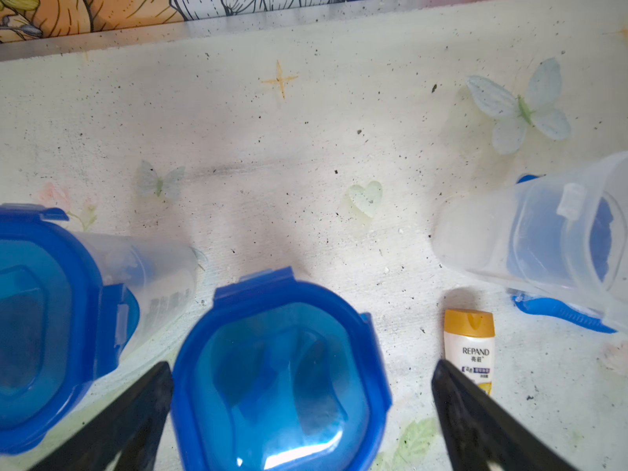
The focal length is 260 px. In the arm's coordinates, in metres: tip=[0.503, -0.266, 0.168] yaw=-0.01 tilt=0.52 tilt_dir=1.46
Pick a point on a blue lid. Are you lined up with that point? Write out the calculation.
Blue lid: at (35, 329)
Spot straight below the gripper: (304, 365)
Gap right in the image ≈ -0.100 m
Gap up in the image ≈ 0.016 m
Image right, in the arm's axes = (cos(yaw), sin(yaw)) = (cos(-0.01), sin(-0.01)) = (1.000, -0.010)
Image up, in the arm's axes = (-sin(yaw), cos(yaw)) = (0.010, 1.000)
Move = gap right · image right + gap up · image up = -0.100 · (1.000, -0.010) + 0.016 · (0.010, 1.000) = (-0.100, 0.017) m
New position = tip + move = (0.503, -0.266) + (-0.100, 0.017) = (0.403, -0.249) m
Distance to move = √((-0.100)² + 0.017²) = 0.101 m
Lined up (within 0.02 m)? 0.101 ≥ 0.02, so no
